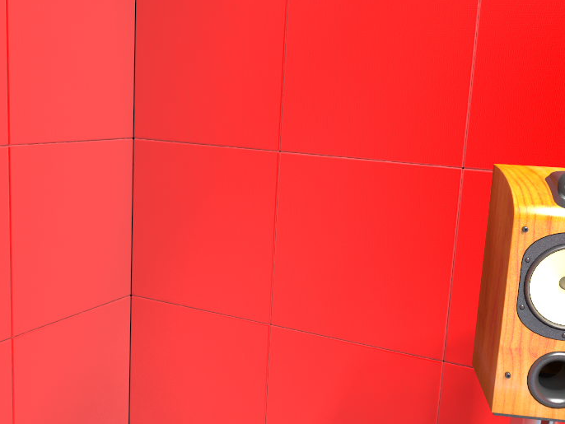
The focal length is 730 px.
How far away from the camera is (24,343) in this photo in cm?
191

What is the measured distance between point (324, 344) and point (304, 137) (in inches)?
22.7

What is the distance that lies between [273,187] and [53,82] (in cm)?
65

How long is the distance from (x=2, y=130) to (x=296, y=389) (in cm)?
106

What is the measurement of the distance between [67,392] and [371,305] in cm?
91

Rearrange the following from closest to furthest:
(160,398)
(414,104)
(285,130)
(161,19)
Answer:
1. (414,104)
2. (285,130)
3. (161,19)
4. (160,398)

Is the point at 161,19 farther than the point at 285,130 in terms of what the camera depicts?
Yes

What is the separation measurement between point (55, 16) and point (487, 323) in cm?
131

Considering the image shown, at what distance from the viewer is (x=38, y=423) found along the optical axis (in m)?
1.99

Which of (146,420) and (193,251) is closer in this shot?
(193,251)

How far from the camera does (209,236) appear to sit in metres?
2.15

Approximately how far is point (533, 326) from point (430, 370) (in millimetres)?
717

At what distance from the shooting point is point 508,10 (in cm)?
172

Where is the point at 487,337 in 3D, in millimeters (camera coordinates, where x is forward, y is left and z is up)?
(1341, -372, -228)

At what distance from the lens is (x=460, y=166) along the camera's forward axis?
1806 mm

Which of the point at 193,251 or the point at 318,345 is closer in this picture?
the point at 318,345

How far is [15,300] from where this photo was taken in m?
1.86

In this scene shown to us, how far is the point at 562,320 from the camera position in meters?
1.22

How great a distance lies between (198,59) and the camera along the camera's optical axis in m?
2.10

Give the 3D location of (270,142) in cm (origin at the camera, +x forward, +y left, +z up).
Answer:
(203, 3, 19)

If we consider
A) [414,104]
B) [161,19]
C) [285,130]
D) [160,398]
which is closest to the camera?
[414,104]

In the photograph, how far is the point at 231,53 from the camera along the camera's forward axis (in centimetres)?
204

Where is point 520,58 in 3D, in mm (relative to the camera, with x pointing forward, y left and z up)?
(1716, -548, 355)
